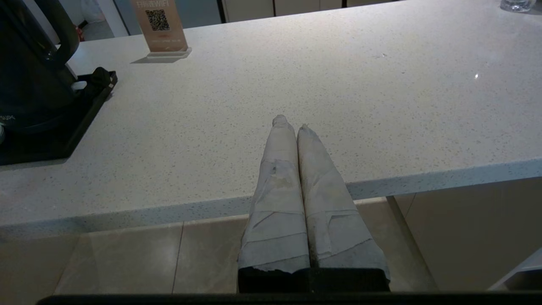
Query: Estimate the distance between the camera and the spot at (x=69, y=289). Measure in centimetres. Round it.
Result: 111
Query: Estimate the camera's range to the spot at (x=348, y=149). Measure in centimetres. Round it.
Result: 34
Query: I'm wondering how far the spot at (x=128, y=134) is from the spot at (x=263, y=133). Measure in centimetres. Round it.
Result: 20
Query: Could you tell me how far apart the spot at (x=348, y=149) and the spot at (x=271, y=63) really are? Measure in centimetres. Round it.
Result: 26
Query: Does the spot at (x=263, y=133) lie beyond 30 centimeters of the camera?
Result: yes
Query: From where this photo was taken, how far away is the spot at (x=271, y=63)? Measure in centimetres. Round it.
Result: 52
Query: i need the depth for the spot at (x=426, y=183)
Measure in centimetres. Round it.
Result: 31
